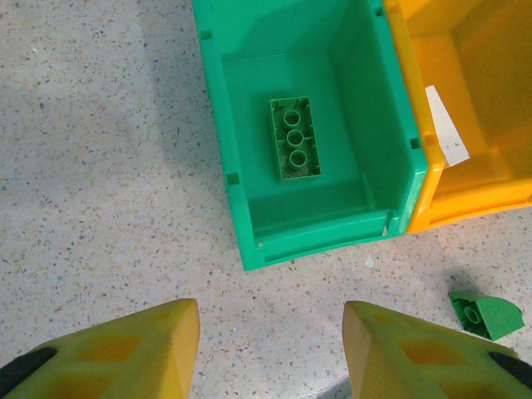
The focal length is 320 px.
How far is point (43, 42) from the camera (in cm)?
26.0
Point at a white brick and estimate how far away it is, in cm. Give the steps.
Position in the image: (445, 133)
Edge pixels: (432, 84), (459, 163)
Span in the image = √((459 - 432)² + (163 - 84)²) = 83 px
True span ≈ 6.4 cm
Depth = focal length · true span / span in the image = 320 · 6.4 / 83 = 24.7 cm
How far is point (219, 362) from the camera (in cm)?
24.1
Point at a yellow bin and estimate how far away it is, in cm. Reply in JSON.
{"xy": [490, 83], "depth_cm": 26.6}
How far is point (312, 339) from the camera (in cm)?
25.0
